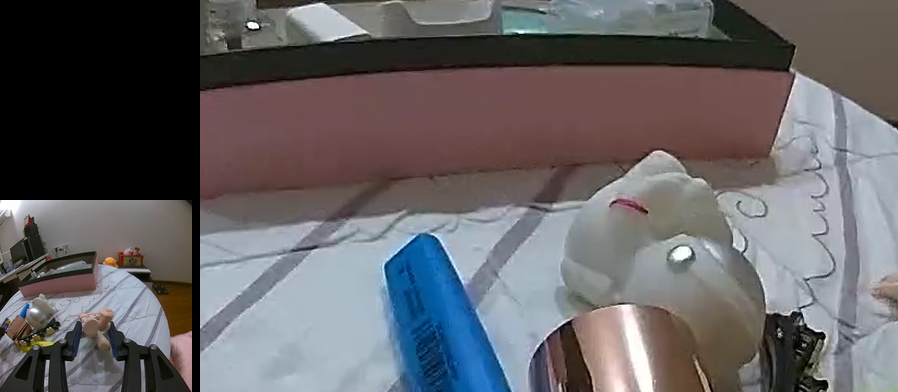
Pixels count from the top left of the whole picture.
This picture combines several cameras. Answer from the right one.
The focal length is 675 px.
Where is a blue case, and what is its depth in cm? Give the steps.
Pixel: (450, 342)
Opposite edges: (403, 382), (491, 343)
Apparent size = √((491 - 403)² + (382 - 343)²) = 96 px
Actual size ≈ 2.6 cm
Depth = focal length × actual size / apparent size = 675 × 2.6 / 96 = 18.3 cm
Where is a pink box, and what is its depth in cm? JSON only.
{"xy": [466, 123], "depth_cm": 25.4}
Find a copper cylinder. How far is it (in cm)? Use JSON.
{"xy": [637, 378], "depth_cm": 14.2}
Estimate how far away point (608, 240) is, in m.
0.20
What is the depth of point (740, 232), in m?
0.25
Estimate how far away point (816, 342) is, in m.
0.19
